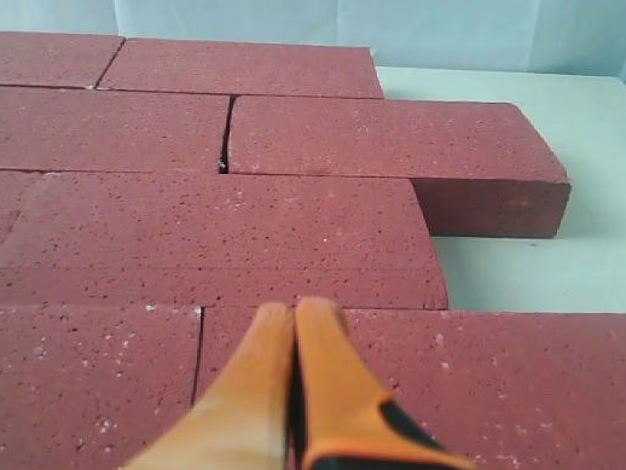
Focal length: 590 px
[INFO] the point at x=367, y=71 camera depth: 53.1 cm
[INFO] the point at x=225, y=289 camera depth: 30.5 cm
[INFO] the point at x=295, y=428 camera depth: 10.6 cm
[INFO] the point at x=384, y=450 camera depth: 7.2 cm
